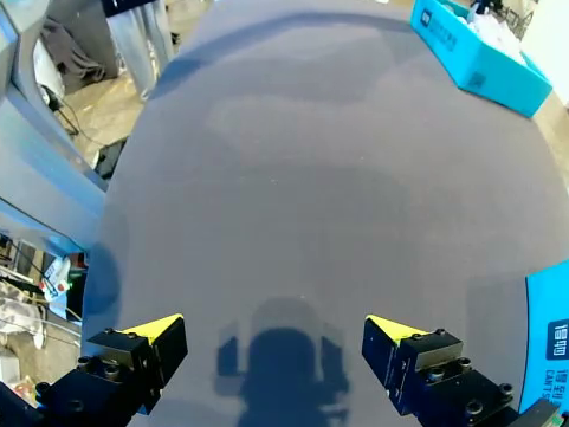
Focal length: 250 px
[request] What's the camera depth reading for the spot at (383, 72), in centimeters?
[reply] 40.4 centimetres
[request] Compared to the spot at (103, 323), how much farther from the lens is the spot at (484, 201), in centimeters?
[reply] 5.7 centimetres
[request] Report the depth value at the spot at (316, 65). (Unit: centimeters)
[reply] 40.9 centimetres
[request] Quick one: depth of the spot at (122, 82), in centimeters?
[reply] 171.4 centimetres
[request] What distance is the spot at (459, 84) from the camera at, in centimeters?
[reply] 39.5 centimetres
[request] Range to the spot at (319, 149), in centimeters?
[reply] 32.3 centimetres
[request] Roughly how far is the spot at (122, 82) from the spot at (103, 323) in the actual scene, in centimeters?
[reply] 238.7 centimetres
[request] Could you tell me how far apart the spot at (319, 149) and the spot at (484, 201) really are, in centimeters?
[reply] 26.5 centimetres
